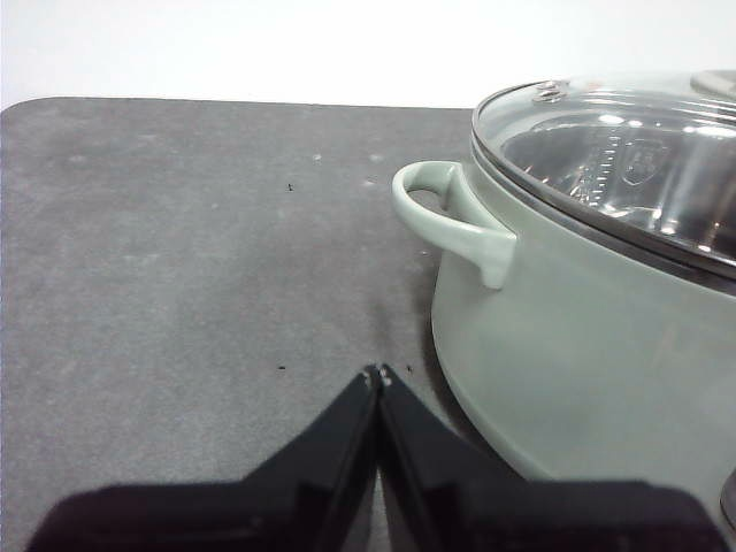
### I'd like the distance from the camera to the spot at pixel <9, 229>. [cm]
41.1 cm

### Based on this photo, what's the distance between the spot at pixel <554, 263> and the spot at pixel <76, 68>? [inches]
28.6 in

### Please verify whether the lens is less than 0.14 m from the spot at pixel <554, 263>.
No

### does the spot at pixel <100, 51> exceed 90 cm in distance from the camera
No

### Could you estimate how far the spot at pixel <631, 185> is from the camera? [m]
0.346 m

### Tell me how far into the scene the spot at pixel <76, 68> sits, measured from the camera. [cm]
68.3 cm

